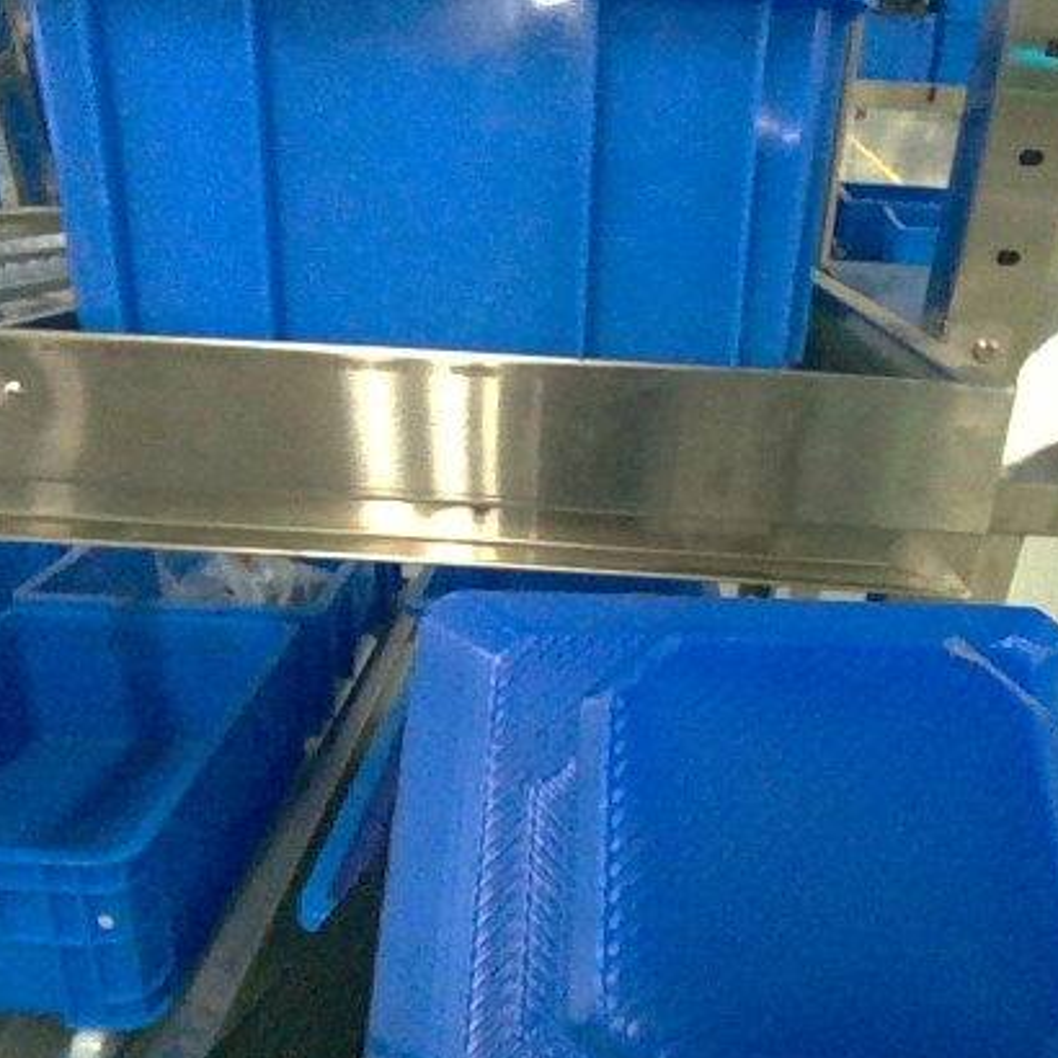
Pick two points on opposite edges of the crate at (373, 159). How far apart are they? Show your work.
Real span ≈ 31.8 cm
Endpoints: (58, 159), (829, 159)
Span in pixels = 829 − 58 = 771 px
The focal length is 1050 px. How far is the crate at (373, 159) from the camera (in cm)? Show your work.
Depth = focal length × real span ÷ span in pixels = 1050 × 31.8 ÷ 771 = 43.3 cm
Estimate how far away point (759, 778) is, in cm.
6.5
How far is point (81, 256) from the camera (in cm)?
44.1
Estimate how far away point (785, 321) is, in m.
0.449
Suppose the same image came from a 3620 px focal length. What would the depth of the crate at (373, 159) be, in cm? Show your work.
Depth = focal length × real span ÷ span in pixels = 3620 × 31.8 ÷ 771 = 149.3 cm
